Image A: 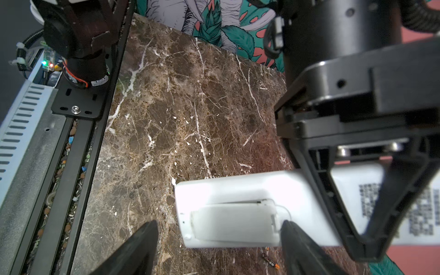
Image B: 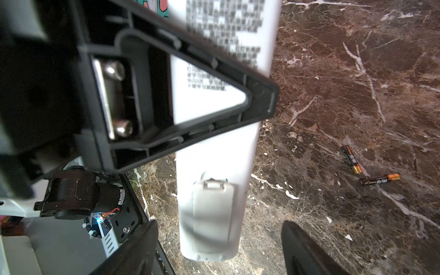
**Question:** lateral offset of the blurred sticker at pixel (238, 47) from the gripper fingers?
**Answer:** 1.0cm right

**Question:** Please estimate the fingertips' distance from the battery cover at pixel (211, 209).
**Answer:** About 1.2cm

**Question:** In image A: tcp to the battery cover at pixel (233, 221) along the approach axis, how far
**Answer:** About 1.1cm

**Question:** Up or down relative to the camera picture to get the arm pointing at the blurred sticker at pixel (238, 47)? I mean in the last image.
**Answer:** Up

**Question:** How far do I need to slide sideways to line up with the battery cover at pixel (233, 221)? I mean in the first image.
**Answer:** 1.2cm right

